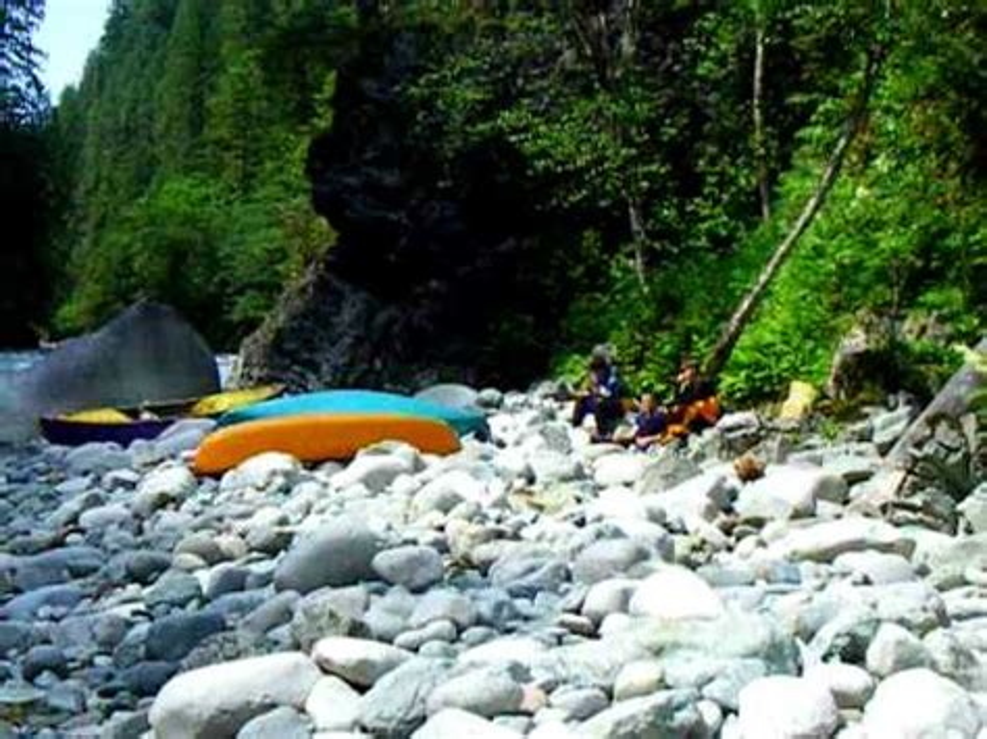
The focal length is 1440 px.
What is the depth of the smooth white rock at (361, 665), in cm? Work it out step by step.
Opposite edges: (315, 643), (399, 665)
Real size ≈ 27.7 cm
Size in pixels = √((399 - 315)² + (665 - 643)²) = 87 px
Distance = focal length × real size / size in pixels = 1440 × 27.7 / 87 = 458.5 cm
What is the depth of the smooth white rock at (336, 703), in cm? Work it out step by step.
Opposite edges: (332, 675), (332, 731)
Real size ≈ 16.9 cm
Size in pixels = 731 - 675 = 56 px
Distance = focal length × real size / size in pixels = 1440 × 16.9 / 56 = 434.6 cm
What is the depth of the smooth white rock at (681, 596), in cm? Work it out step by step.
Opposite edges: (628, 604), (722, 604)
Real size ≈ 33.6 cm
Size in pixels = 722 - 628 = 94 px
Distance = focal length × real size / size in pixels = 1440 × 33.6 / 94 = 514.7 cm
